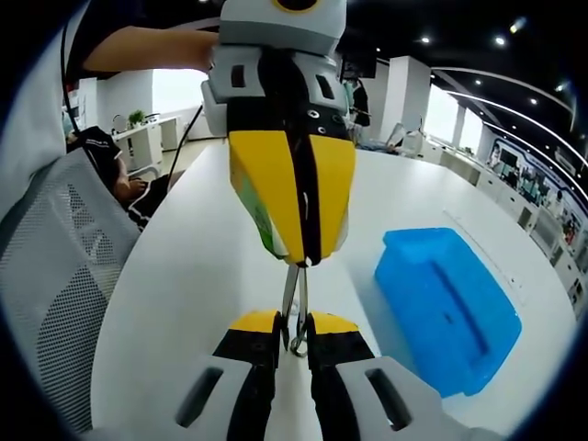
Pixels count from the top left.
> At what distance from the camera does the spot at pixel <307, 75> appear?
Approx. 8.5 cm
> which of the spot at pixel <328, 197> and the spot at pixel <277, 261> does the camera see from farther away
The spot at pixel <277, 261>
> How far is the spot at pixel <144, 205> from where the picture was taken?
Approx. 60.9 cm
